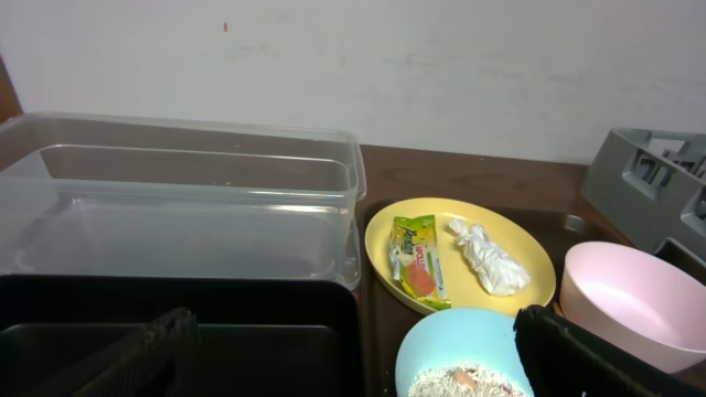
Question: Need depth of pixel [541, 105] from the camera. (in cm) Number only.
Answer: 57.8

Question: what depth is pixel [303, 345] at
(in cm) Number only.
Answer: 27.1

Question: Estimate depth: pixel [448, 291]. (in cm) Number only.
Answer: 32.9

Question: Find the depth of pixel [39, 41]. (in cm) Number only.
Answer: 51.7

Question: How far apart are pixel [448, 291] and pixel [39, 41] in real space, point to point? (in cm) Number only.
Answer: 65.8

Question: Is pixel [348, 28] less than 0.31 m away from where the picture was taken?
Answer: No

